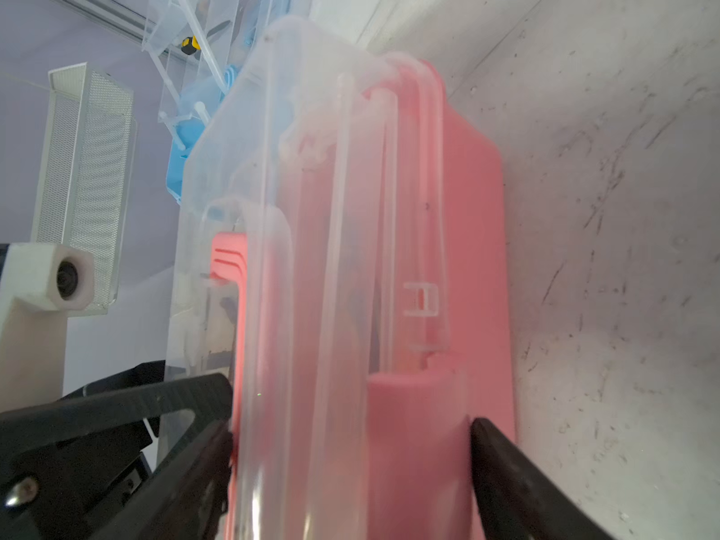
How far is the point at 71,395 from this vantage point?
106 millimetres

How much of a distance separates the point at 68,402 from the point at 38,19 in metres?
0.681

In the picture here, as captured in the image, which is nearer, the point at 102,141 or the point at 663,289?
the point at 663,289

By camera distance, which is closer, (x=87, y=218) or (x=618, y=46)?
(x=618, y=46)

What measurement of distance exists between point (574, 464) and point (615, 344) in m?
0.053

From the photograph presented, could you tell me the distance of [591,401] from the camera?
13.8cm

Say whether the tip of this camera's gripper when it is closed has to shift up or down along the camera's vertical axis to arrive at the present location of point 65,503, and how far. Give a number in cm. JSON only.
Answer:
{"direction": "down", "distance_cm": 2.5}

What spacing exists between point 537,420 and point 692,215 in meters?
0.101

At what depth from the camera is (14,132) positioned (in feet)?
1.429

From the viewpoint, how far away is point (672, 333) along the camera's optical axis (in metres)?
0.123

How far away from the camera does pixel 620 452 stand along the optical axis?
13.0 centimetres

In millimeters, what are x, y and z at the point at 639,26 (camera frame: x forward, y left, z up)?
(138, -124, 101)

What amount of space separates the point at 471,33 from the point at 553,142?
9.5 centimetres

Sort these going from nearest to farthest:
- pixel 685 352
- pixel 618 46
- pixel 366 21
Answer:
pixel 685 352
pixel 618 46
pixel 366 21

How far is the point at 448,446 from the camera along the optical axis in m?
0.080

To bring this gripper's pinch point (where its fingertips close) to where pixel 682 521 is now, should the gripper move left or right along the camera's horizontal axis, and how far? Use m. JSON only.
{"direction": "right", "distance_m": 0.121}

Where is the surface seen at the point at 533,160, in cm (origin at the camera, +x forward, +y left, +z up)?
(16.3, -9.1, 5.4)

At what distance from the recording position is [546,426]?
14.9 cm

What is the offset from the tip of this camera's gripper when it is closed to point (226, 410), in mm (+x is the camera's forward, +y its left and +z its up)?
(25, 50, -4)

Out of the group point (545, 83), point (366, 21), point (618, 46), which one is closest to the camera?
point (618, 46)

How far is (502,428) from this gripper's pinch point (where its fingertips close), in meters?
0.091

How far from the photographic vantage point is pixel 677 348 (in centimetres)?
12.2

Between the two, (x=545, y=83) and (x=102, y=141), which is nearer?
(x=545, y=83)

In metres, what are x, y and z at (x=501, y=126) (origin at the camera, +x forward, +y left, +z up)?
(0.177, -0.081, 0.077)

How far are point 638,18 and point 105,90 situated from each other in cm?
57.5

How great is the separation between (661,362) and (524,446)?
0.219ft

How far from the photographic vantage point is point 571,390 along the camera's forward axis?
0.143m
